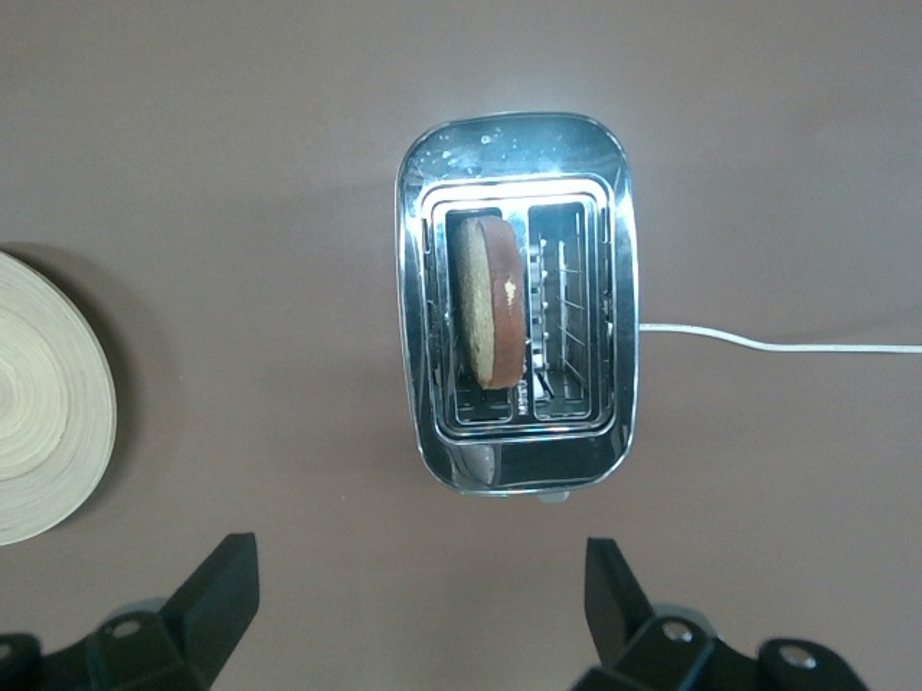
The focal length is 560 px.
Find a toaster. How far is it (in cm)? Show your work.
Position in the image: (549, 435)
Endpoints: (509, 113), (529, 493)
Span in the image = √((529 − 509)² + (493 − 113)²) = 381 px
Physical span ≈ 24.7 cm
Distance = focal length × physical span ÷ span in the image = 560 × 24.7 ÷ 381 = 36.3 cm
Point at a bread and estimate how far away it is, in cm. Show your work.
Position in the image: (484, 251)
Endpoints: (481, 218), (504, 388)
Span in the image = √((504 − 481)² + (388 − 218)²) = 172 px
Physical span ≈ 10.0 cm
Distance = focal length × physical span ÷ span in the image = 560 × 10.0 ÷ 172 = 32.6 cm
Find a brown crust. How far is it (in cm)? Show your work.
Position in the image: (507, 272)
Endpoints: (500, 219), (504, 387)
Span in the image = √((504 − 500)² + (387 − 219)²) = 168 px
Physical span ≈ 9.8 cm
Distance = focal length × physical span ÷ span in the image = 560 × 9.8 ÷ 168 = 32.7 cm
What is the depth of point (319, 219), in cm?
53.2
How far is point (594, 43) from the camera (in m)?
0.504
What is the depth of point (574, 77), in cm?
50.9
